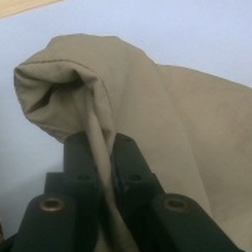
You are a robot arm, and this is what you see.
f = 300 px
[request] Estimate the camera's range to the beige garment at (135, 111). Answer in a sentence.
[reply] The camera sees the beige garment at (135, 111) at a depth of 13.4 centimetres.
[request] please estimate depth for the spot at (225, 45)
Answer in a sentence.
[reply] The range from the camera to the spot at (225, 45) is 46.8 centimetres.
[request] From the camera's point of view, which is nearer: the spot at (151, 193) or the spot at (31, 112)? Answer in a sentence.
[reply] Of the spot at (151, 193) and the spot at (31, 112), nearest the camera position is the spot at (151, 193).
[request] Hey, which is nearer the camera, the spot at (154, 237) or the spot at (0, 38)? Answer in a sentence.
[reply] Depth-wise, of the spot at (154, 237) and the spot at (0, 38), the nearer is the spot at (154, 237).
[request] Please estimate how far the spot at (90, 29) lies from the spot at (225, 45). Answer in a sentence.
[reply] The direct distance between the spot at (90, 29) and the spot at (225, 45) works out to 19.7 centimetres.
